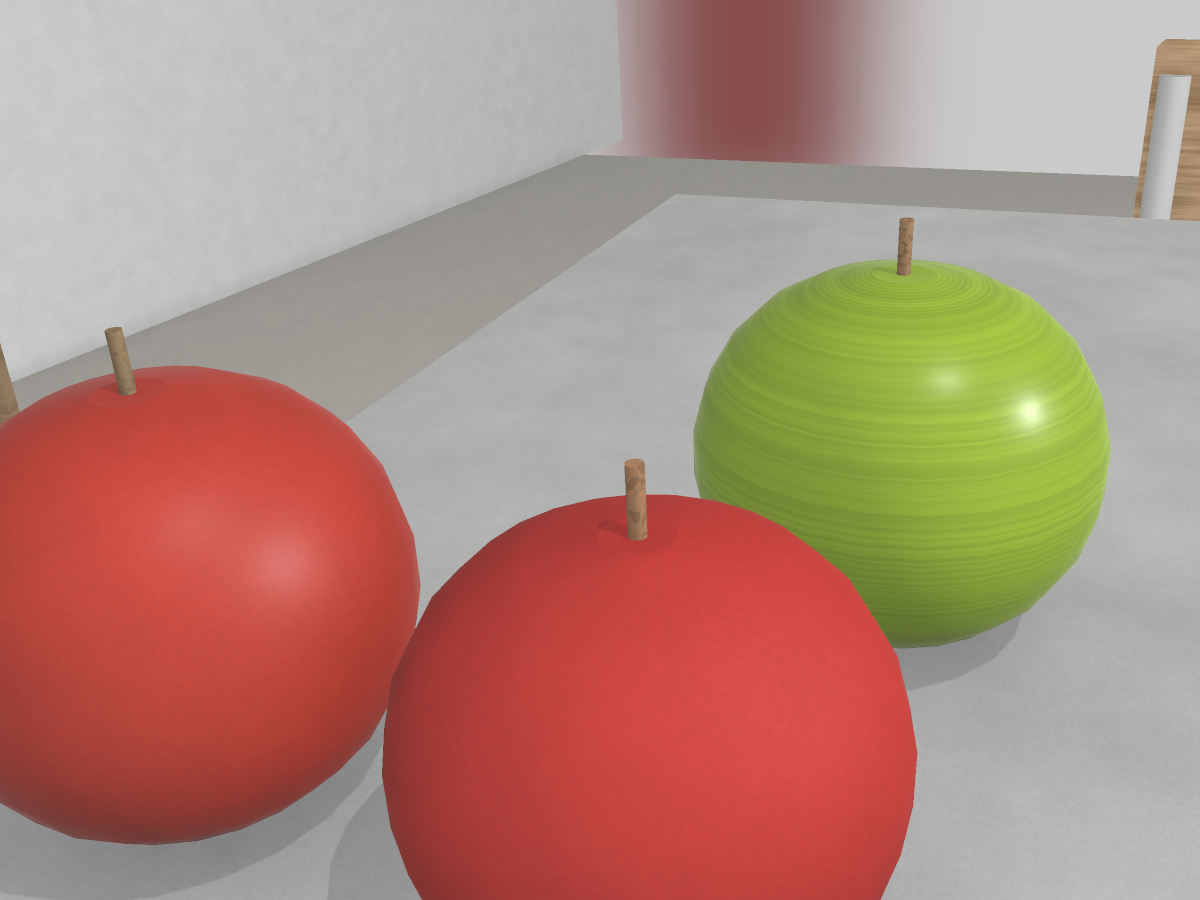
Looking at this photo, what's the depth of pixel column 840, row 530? Approximately 21 centimeters.
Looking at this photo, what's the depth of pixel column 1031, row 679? Approximately 23 centimeters.
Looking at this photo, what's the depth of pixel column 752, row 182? Approximately 429 centimeters.
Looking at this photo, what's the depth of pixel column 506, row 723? Approximately 14 centimeters.
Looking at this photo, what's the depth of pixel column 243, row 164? Approximately 336 centimeters.
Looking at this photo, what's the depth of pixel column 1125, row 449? Approximately 31 centimeters.
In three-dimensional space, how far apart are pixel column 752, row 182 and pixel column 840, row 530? Approximately 423 centimeters.
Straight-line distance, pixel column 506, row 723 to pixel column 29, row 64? Approximately 307 centimeters.
